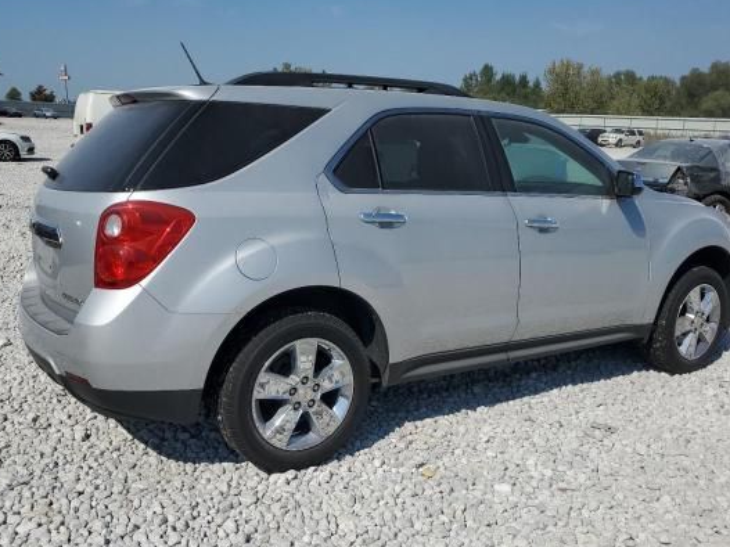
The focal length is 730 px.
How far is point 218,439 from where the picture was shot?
3796 millimetres

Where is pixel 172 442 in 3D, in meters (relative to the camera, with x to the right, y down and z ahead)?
(-0.99, 0.87, 3.73)

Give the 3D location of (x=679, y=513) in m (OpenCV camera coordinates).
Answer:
(1.39, 1.06, 3.25)

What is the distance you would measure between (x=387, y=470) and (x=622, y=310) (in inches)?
76.9

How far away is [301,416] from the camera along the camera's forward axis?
3.42 meters

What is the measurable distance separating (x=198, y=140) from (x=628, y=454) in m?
2.67

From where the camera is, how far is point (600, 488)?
3.45m

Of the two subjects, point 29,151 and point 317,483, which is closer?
point 317,483

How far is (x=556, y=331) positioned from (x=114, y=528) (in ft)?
8.55

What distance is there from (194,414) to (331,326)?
2.37 ft

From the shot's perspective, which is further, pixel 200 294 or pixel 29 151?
pixel 29 151

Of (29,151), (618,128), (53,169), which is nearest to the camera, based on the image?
(53,169)

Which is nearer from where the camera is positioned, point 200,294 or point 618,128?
point 200,294

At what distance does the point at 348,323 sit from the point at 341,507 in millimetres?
874

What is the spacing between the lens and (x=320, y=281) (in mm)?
3256

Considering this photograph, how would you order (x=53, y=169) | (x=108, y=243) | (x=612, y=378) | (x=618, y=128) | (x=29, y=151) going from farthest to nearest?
(x=618, y=128), (x=29, y=151), (x=612, y=378), (x=53, y=169), (x=108, y=243)

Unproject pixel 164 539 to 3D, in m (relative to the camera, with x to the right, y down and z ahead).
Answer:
(-0.80, 1.06, 2.91)

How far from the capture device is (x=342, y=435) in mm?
3529

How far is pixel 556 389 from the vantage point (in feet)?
15.4

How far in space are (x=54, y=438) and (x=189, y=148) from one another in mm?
1686

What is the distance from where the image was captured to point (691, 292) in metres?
4.96

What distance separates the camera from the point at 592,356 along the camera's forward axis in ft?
17.6

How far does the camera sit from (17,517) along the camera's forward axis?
298 cm
